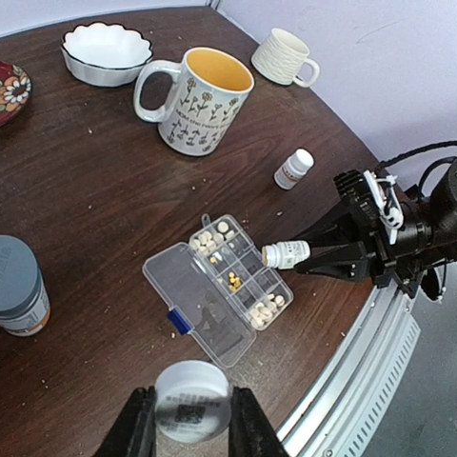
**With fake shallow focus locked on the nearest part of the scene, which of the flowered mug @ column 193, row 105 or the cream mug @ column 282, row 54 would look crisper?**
the flowered mug

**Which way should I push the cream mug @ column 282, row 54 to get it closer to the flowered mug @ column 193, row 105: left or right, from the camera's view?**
left

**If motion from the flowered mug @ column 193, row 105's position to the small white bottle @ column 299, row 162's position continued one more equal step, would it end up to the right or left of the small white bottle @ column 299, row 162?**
right

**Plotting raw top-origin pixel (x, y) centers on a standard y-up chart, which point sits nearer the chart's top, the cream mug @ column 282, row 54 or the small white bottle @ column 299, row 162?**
the small white bottle

